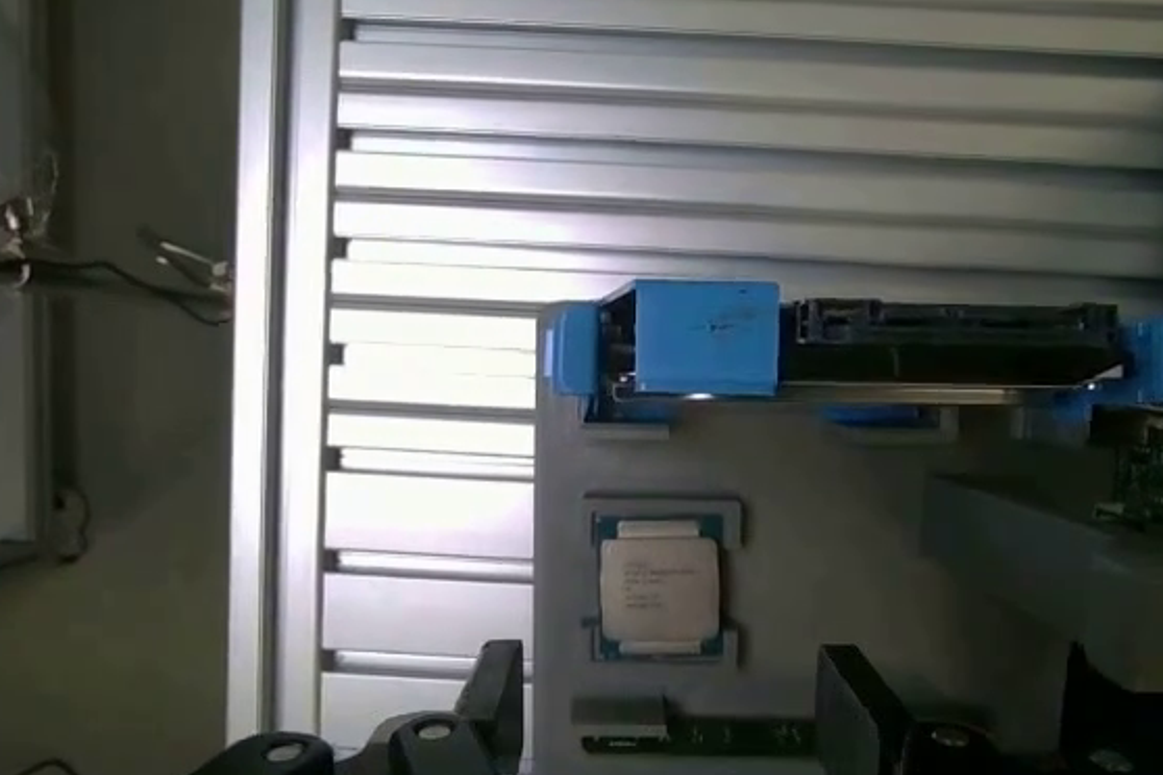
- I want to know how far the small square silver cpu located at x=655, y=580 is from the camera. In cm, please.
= 29.3
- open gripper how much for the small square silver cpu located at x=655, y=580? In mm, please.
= 42
